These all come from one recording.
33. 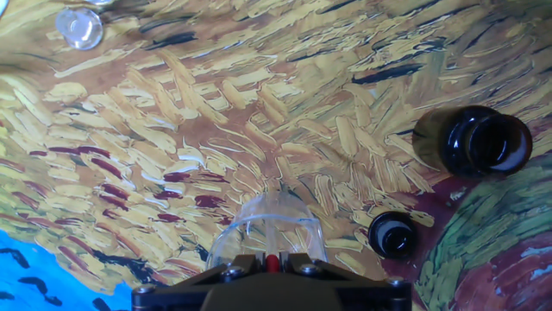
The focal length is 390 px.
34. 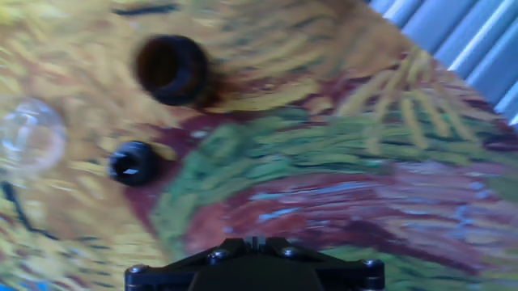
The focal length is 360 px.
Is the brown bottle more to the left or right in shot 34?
left
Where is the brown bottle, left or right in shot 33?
right
